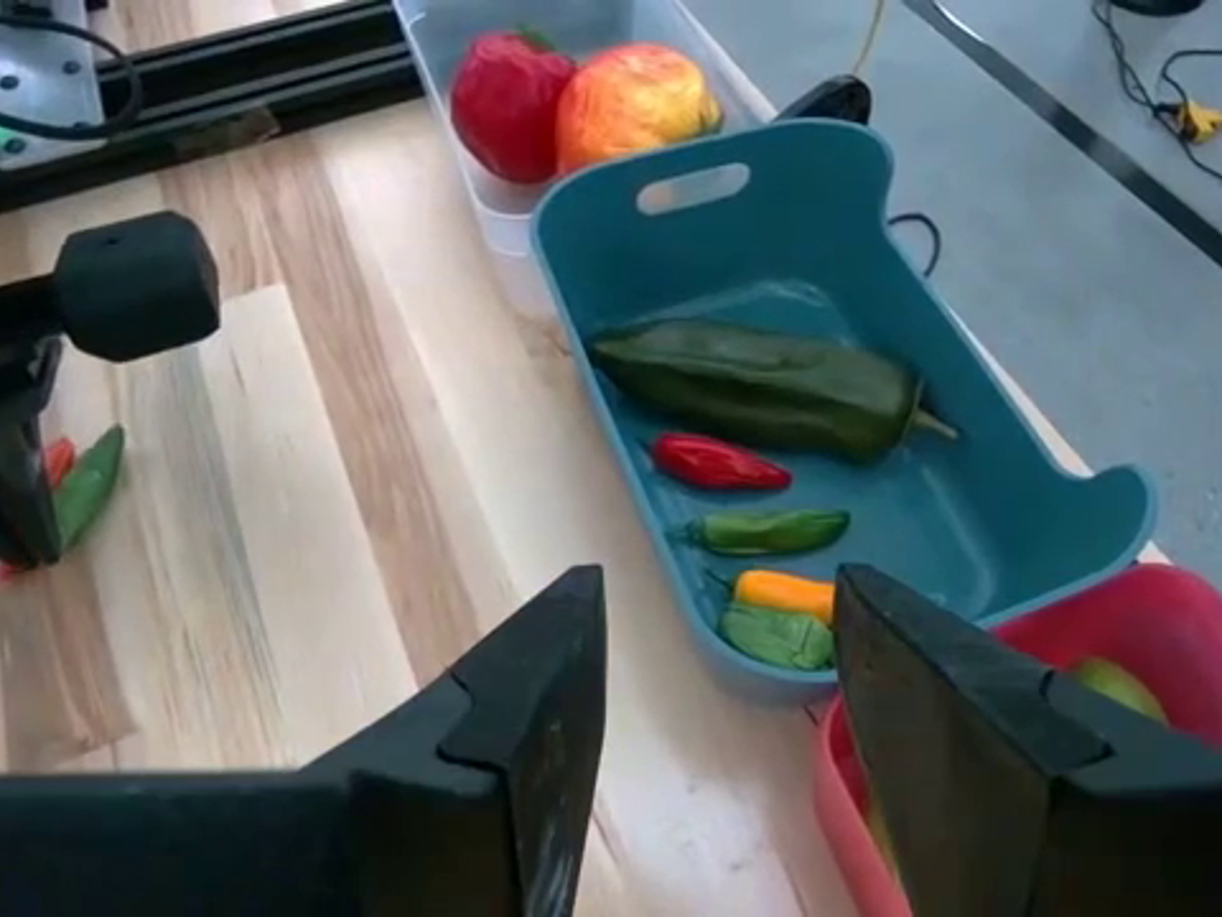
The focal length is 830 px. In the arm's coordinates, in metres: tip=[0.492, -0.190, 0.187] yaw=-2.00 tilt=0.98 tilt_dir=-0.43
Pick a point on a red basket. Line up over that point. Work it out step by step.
Red basket: pixel (1154, 620)
Going straight down, the gripper lands at: (678, 863)
Gap right in the picture ≈ 0.143 m
Gap up in the picture ≈ 0.058 m
Picture right, in the arm's axes = (cos(yaw), sin(yaw)) = (cos(-2.00), sin(-2.00)) = (-0.416, -0.909)
Picture up, in the arm's axes = (-sin(yaw), cos(yaw)) = (0.909, -0.416)
Move = gap right × picture right + gap up × picture up = 0.143 × (-0.416, -0.909) + 0.058 × (0.909, -0.416) = (-0.007, -0.154) m
New position = tip + move = (0.492, -0.190) + (-0.007, -0.154) = (0.485, -0.344) m
Length of the move = √((-0.007)² + (-0.154)²) = 0.154 m
Lined up before the move (within 0.02 m)? 0.154 ≥ 0.02, so no
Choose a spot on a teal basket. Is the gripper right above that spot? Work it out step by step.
Teal basket: pixel (724, 227)
Going straight down, the gripper lands at: (678, 863)
Gap right in the picture ≈ 0.021 m
Gap up in the picture ≈ 0.234 m
Picture right, in the arm's axes = (cos(yaw), sin(yaw)) = (cos(-2.00), sin(-2.00)) = (-0.416, -0.909)
Picture up, in the arm's axes = (-sin(yaw), cos(yaw)) = (0.909, -0.416)
Move = gap right × picture right + gap up × picture up = 0.021 × (-0.416, -0.909) + 0.234 × (0.909, -0.416) = (0.204, -0.116) m
New position = tip + move = (0.492, -0.190) + (0.204, -0.116) = (0.696, -0.306) m
Length of the move = √(0.204² + (-0.116)²) = 0.235 m
Lined up (within 0.02 m)? 0.235 ≥ 0.02, so no
